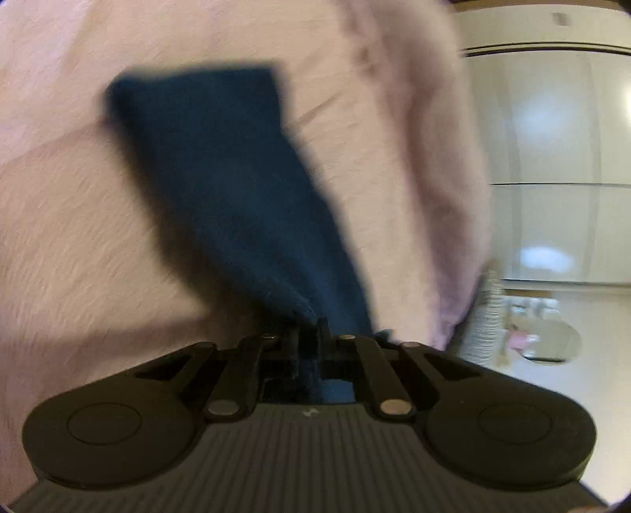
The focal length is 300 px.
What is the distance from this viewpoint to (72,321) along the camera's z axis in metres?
0.091

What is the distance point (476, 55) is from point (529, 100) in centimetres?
38.8

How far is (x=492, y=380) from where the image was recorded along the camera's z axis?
0.064 meters

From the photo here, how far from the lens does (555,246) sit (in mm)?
1465

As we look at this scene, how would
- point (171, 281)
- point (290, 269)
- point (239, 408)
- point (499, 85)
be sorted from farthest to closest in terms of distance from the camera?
point (499, 85)
point (290, 269)
point (171, 281)
point (239, 408)

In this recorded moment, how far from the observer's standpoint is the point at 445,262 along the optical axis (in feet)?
1.384

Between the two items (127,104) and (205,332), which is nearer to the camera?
(127,104)

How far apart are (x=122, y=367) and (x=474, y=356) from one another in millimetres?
620

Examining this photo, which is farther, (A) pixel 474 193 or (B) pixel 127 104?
(A) pixel 474 193

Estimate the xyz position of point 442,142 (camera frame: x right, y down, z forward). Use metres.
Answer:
(0.161, -0.134, 0.315)

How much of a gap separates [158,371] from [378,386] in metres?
0.064

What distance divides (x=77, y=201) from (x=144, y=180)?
3.3 cm

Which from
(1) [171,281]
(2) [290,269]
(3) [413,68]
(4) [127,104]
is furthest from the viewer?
(3) [413,68]

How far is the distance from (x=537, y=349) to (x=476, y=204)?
1865 mm

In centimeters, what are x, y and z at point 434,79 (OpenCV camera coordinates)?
(14.2, -19.8, 27.2)

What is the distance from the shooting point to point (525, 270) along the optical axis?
1682 mm

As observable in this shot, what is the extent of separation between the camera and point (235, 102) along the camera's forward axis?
0.466 ft

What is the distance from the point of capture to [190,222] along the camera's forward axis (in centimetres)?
13.1

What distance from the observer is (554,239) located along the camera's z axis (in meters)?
1.449

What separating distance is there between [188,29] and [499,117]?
5.842ft

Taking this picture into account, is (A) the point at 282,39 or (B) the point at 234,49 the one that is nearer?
(B) the point at 234,49

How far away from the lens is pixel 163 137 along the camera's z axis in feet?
0.373

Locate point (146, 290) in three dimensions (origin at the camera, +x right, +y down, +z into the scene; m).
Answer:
(-0.075, 0.017, 0.122)
